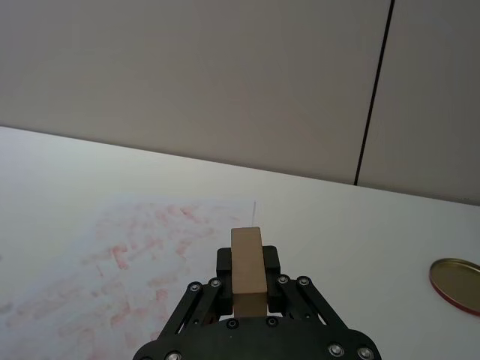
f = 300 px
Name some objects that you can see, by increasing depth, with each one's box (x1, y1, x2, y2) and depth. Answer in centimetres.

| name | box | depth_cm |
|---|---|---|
| white paper sheet | [0, 196, 254, 360] | 27.2 |
| gold jar lid | [430, 259, 480, 316] | 28.6 |

